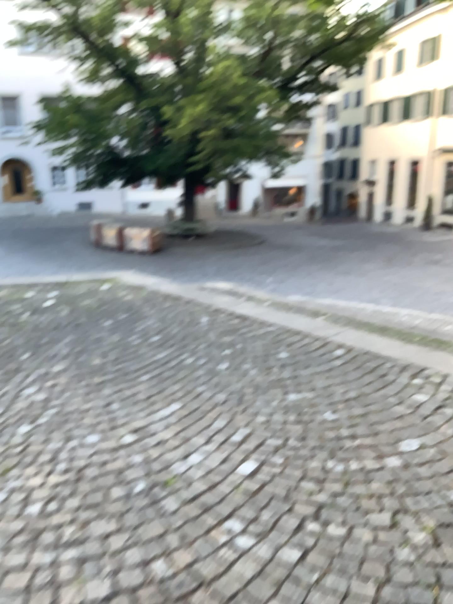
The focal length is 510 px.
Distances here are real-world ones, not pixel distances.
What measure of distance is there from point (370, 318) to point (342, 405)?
1.59m

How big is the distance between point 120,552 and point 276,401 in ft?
4.41

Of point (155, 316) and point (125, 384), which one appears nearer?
point (125, 384)

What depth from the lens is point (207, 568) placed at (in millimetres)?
1640

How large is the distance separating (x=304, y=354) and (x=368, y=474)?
1.48 m

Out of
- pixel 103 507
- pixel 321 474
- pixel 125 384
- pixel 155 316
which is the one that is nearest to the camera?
pixel 103 507

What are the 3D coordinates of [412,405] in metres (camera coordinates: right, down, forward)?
(1.02, 0.60, 2.78)

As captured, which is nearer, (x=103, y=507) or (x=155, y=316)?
(x=103, y=507)

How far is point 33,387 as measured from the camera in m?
3.19

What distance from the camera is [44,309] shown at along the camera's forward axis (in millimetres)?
4723

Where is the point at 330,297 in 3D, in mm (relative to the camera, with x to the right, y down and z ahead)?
(945, 17, 4598)

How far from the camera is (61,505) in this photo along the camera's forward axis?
2023 millimetres

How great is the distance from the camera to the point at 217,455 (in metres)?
2.35

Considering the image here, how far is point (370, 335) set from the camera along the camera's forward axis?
392 cm

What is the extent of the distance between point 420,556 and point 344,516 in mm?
290

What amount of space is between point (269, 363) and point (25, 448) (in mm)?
1613

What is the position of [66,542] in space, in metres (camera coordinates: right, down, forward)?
(-0.56, 0.87, 1.80)

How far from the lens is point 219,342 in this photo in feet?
12.7

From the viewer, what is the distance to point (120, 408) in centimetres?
287

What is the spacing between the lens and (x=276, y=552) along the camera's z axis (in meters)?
1.72

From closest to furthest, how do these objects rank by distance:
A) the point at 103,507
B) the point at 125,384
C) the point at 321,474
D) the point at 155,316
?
the point at 103,507 < the point at 321,474 < the point at 125,384 < the point at 155,316

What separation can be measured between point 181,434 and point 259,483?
1.90ft
